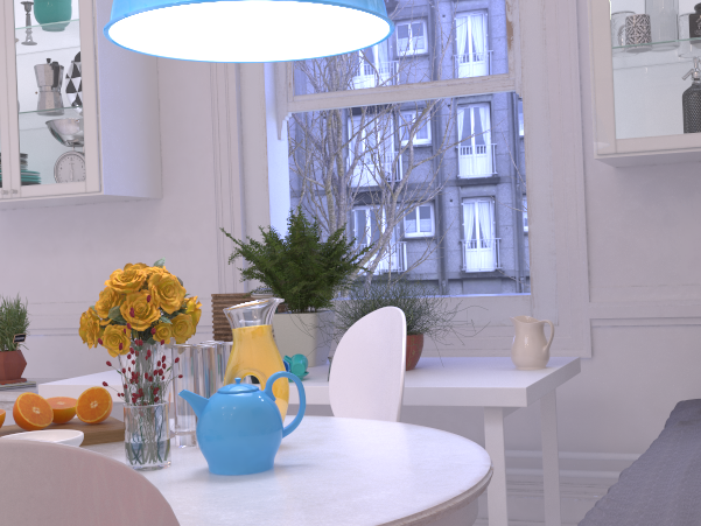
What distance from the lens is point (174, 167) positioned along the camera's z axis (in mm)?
4170

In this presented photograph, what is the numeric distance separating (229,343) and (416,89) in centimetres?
220

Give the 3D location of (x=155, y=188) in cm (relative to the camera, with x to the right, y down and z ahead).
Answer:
(-77, -30, 415)

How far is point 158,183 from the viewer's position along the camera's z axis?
417cm

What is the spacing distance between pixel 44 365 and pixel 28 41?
1365 mm

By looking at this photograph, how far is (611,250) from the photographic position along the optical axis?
3497 millimetres

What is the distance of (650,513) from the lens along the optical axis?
1.84m

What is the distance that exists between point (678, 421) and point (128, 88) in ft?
7.91

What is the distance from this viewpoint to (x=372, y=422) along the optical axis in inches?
82.1

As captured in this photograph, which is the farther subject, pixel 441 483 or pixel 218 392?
pixel 218 392

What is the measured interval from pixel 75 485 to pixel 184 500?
2.23 feet

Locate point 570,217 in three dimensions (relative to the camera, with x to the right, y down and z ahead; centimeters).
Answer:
(76, -16, 354)

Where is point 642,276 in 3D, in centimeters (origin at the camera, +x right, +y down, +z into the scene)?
(99, 5, 346)

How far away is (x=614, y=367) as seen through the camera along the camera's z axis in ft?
11.5

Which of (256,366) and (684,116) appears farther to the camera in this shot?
(684,116)

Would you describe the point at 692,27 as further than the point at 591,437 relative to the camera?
No

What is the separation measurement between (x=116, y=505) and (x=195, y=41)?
1590 mm

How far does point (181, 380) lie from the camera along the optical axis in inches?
75.1

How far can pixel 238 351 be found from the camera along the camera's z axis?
1844 millimetres

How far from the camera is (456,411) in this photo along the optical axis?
3725 mm

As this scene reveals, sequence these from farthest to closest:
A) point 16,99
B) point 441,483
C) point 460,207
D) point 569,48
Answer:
1. point 460,207
2. point 16,99
3. point 569,48
4. point 441,483

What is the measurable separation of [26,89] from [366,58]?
51.0 inches

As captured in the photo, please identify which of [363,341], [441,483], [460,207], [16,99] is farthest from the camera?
[460,207]
